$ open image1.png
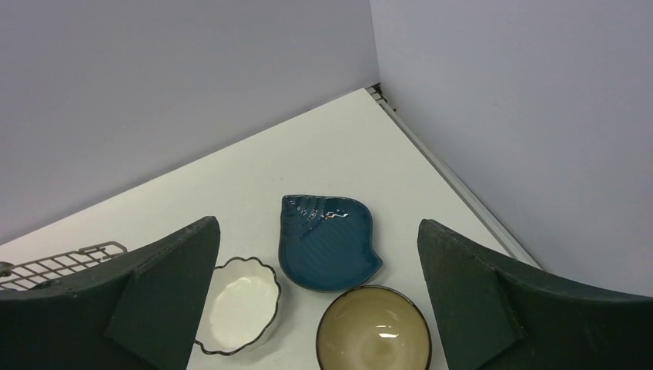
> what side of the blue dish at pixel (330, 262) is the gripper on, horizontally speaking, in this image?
left
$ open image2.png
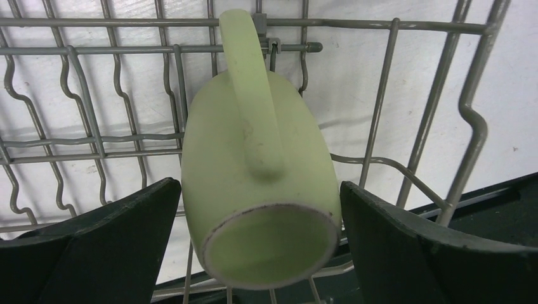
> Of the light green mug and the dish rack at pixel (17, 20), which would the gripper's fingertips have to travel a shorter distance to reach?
light green mug
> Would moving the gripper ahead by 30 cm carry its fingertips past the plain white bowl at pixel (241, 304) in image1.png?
yep
